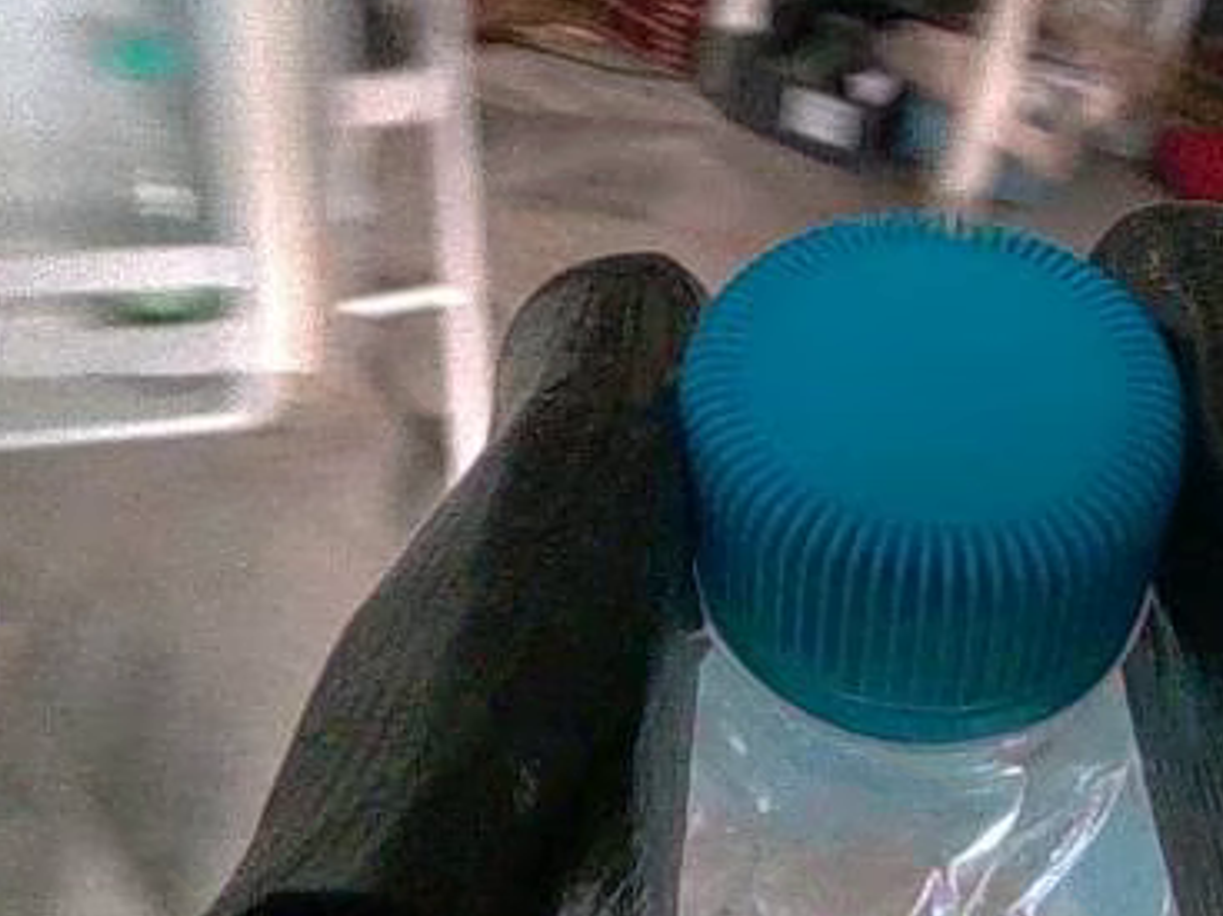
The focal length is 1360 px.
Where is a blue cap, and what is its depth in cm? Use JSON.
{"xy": [928, 404], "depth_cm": 7.8}
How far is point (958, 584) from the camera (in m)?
0.070
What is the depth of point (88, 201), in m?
0.740
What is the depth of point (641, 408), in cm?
7.8
